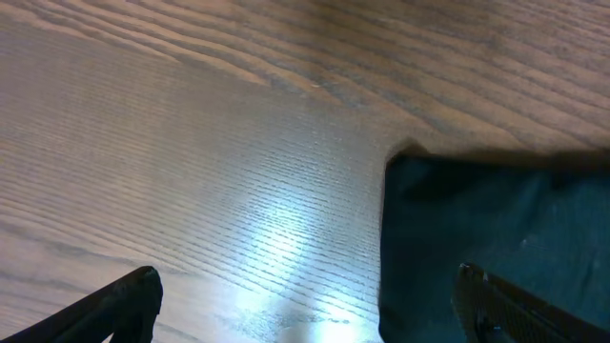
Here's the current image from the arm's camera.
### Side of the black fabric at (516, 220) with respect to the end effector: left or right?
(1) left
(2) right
2

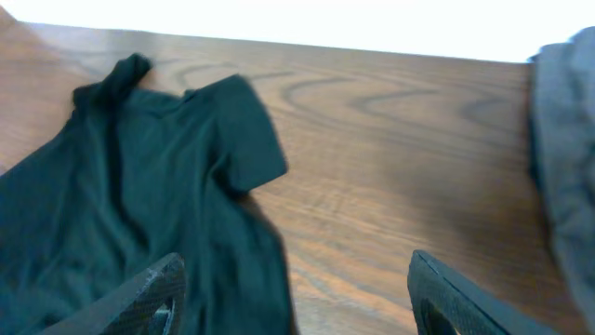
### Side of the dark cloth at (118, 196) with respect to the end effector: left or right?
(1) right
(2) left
2

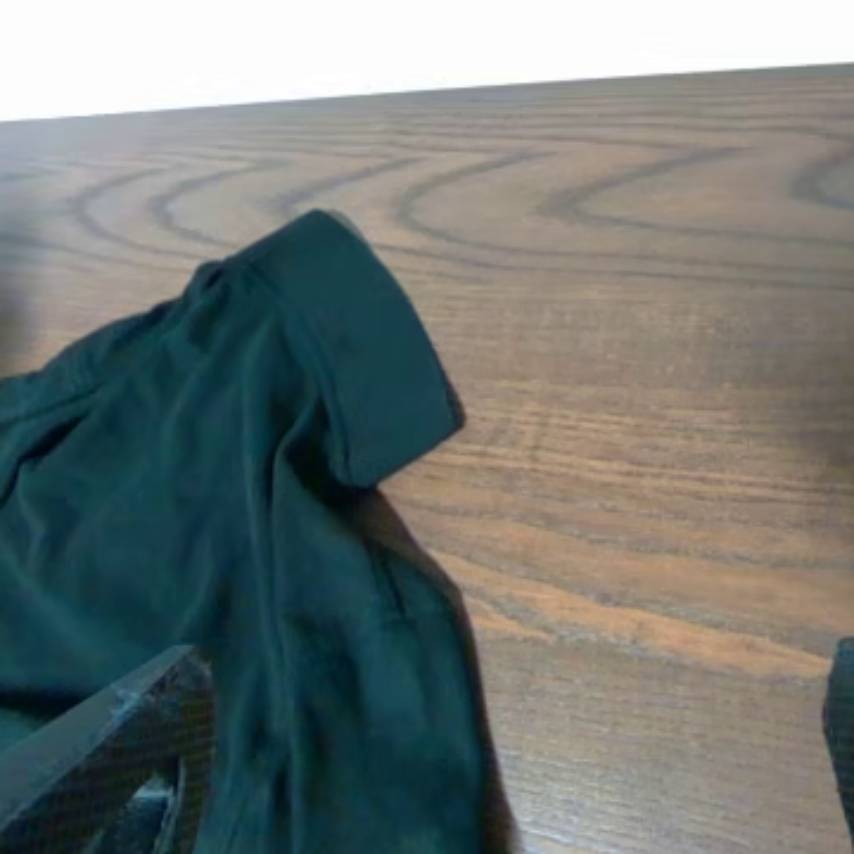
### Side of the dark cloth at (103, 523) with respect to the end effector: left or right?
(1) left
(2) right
1

